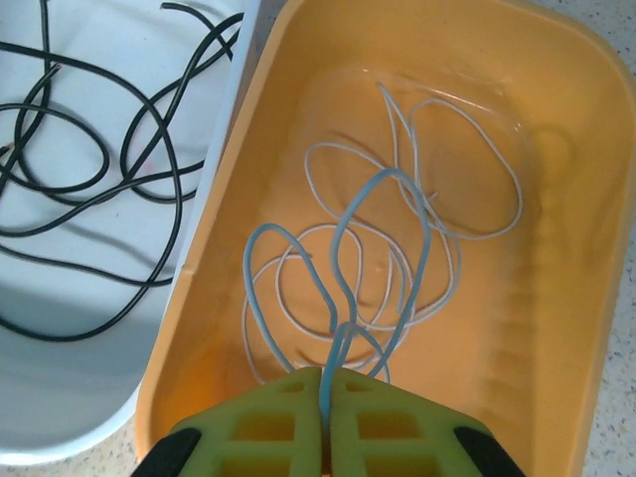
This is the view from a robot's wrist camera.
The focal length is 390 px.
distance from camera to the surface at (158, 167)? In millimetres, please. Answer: 214 mm
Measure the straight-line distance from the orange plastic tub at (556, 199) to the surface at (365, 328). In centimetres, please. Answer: 11.8 cm
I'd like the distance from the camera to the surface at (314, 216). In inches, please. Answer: 8.4 in
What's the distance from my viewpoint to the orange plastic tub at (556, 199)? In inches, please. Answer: 7.7 in
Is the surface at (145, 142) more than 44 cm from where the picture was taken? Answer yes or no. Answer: No
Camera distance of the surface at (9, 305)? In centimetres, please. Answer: 20.1 cm
